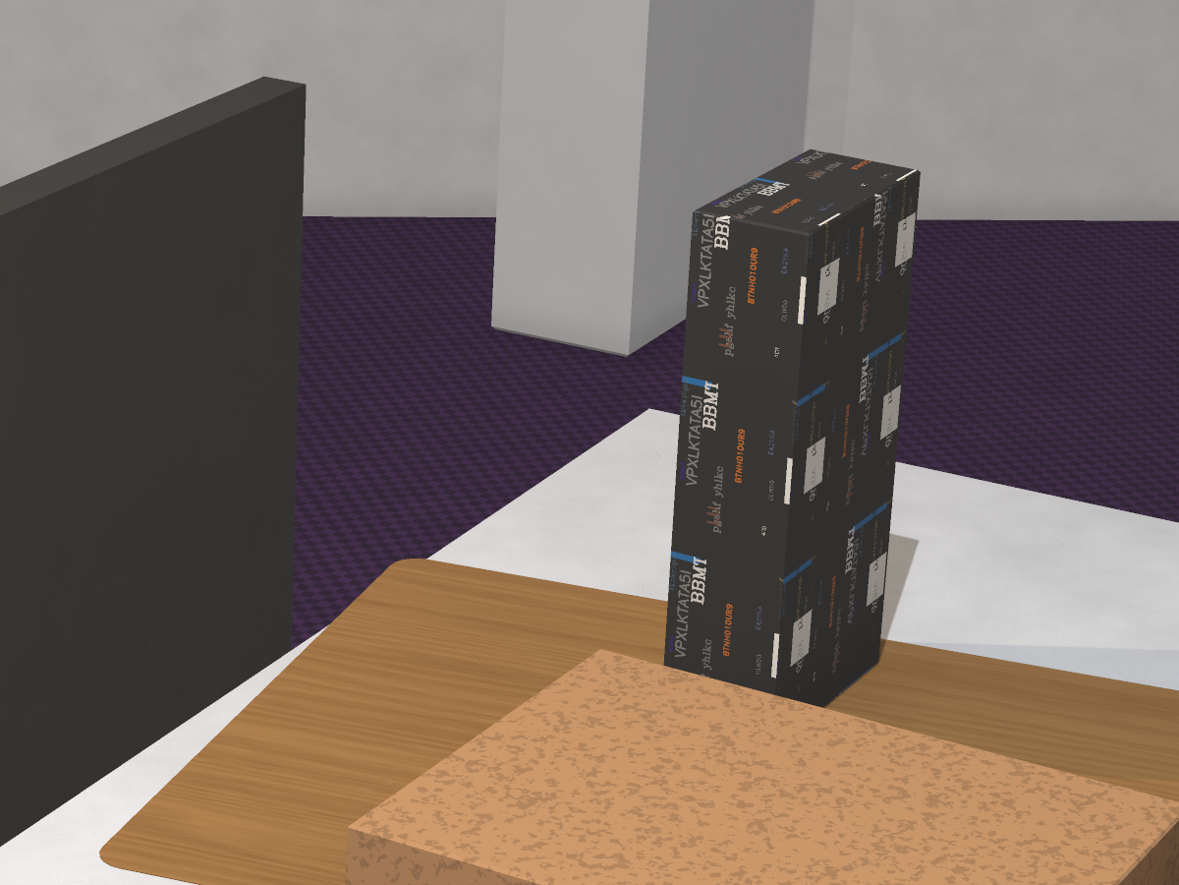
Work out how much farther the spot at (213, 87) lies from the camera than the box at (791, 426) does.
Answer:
~2.90 meters.
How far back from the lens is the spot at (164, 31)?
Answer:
~4.07 meters.
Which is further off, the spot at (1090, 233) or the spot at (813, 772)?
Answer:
The spot at (1090, 233).
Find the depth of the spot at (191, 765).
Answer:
~1.20 meters.
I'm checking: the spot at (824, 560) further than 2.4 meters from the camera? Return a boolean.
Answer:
False
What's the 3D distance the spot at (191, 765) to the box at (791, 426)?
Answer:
~0.22 meters.
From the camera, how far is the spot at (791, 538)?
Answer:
~1.21 meters.
